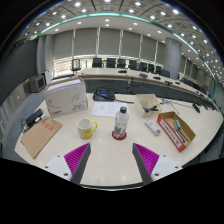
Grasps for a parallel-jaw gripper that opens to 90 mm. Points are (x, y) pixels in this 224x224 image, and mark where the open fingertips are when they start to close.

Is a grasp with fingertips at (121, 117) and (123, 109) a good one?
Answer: Yes

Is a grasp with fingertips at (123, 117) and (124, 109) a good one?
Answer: Yes

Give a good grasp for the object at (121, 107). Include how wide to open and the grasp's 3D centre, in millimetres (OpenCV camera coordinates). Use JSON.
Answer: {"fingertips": [[115, 112], [129, 115]], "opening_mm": 68, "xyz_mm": [45, 11, 389]}

